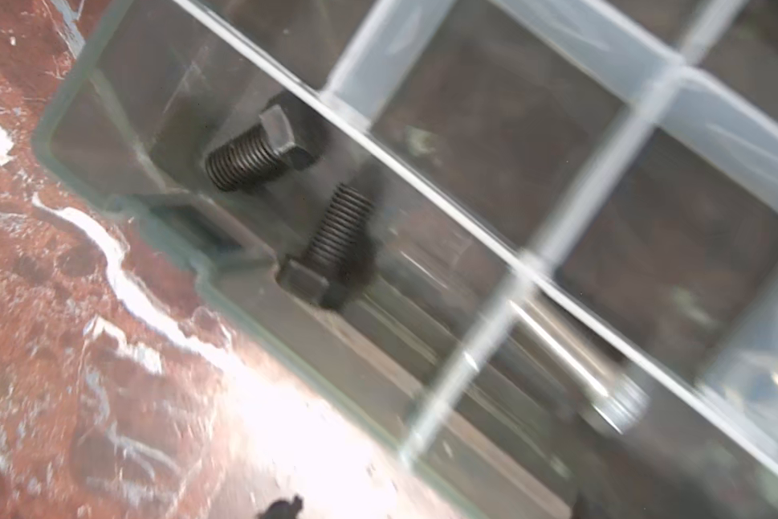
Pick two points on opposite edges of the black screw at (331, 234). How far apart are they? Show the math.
Actual size ≈ 4.0 cm
Opposite edges: (305, 300), (350, 186)
Size in pixels = √((350 - 305)² + (300 - 186)²) = 123 px
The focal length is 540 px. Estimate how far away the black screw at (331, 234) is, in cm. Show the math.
Depth = focal length · actual size / size in pixels = 540 · 4.0 / 123 = 17.6 cm
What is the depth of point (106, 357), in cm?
22.2
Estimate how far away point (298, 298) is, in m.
0.205
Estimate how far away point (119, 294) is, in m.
0.221
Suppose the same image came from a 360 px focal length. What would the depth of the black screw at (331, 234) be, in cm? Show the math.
Depth = focal length · actual size / size in pixels = 360 · 4.0 / 123 = 11.7 cm
